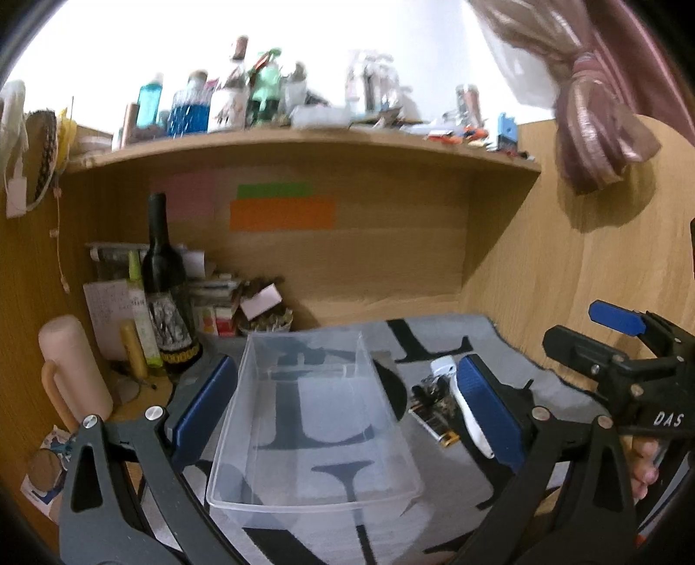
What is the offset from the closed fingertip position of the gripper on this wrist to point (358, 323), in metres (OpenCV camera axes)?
(0.022, 0.053, 0.425)

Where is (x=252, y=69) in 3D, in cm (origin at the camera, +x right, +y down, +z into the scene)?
(-16.6, -36.7, 33.3)

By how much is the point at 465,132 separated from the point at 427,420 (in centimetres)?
39.3

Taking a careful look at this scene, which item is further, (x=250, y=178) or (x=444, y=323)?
(x=444, y=323)

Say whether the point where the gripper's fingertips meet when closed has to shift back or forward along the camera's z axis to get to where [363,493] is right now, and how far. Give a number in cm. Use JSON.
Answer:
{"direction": "forward", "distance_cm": 7.5}

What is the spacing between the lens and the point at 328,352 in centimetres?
38.0

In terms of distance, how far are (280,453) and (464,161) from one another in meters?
0.49

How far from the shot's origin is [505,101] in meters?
0.43

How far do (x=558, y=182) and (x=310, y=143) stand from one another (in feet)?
1.29

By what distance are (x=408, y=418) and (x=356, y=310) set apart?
12.19 inches

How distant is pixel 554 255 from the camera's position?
349 mm

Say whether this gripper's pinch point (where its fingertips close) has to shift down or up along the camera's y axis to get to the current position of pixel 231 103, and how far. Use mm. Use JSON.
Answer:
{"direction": "up", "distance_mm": 258}

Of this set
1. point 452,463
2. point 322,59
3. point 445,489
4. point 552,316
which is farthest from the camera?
point 322,59

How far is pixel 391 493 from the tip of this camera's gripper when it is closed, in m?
0.20

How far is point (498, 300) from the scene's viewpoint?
1.648 ft

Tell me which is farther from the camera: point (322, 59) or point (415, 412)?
point (322, 59)

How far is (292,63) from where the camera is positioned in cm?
31.5

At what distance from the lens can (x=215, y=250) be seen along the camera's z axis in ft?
1.59

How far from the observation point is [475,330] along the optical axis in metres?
0.51

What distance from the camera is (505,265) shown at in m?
0.47

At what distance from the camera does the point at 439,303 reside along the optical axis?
63.6 cm

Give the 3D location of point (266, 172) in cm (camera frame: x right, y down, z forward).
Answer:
(-15.6, -20.6, 46.2)

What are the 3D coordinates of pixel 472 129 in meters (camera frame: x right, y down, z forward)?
(0.199, -0.242, 0.344)

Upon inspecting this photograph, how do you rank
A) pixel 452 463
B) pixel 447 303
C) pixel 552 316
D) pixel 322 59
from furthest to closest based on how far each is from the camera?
1. pixel 447 303
2. pixel 322 59
3. pixel 552 316
4. pixel 452 463

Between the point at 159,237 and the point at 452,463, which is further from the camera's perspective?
the point at 159,237

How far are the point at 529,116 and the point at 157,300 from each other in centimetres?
73.9

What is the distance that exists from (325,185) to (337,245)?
12.4cm
